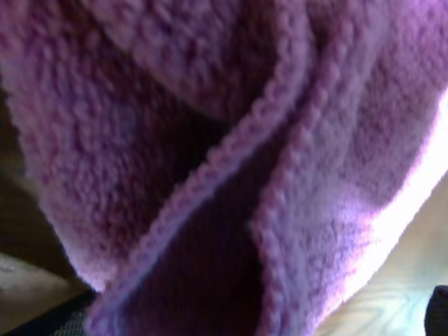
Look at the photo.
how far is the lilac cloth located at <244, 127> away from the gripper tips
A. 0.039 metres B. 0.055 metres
B. 0.055 metres
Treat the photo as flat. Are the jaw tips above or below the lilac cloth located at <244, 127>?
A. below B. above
A. below
